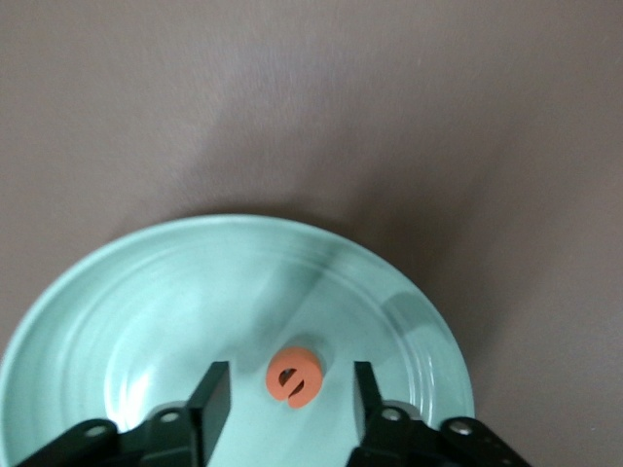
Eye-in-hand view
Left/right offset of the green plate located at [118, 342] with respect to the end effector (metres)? Left: 0.08m.
